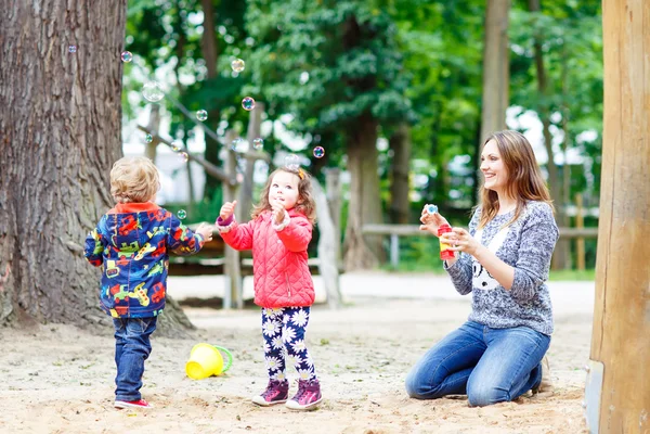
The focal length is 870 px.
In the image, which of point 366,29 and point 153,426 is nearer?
point 153,426

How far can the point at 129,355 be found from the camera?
4086 mm

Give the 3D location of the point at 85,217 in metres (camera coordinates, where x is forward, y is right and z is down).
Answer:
(5.91, -1.62, 0.00)

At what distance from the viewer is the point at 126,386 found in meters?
4.03

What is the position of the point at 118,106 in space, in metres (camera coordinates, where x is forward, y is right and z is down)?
(6.15, -1.45, -0.77)

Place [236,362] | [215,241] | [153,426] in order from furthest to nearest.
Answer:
[215,241]
[236,362]
[153,426]

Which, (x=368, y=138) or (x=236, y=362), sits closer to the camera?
(x=236, y=362)

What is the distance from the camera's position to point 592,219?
2355 cm

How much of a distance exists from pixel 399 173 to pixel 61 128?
632 inches

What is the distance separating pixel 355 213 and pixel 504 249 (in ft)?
49.4

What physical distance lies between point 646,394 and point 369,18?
15.8 m

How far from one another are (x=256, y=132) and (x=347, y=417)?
8438 millimetres

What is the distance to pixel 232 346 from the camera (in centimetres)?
616

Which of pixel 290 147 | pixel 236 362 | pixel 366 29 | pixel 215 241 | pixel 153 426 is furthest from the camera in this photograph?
pixel 290 147

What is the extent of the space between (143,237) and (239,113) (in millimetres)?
21215

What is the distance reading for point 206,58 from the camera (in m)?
23.5

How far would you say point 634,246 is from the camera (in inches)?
129

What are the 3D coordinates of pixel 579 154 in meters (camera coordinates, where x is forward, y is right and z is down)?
(26.62, 7.74, -1.90)

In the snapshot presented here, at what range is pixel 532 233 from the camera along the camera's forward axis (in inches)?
164

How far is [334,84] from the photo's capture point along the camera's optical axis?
1878 centimetres

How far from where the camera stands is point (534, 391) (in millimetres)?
4426

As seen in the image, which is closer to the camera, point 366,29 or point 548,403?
point 548,403

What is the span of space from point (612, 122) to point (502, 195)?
3.70ft
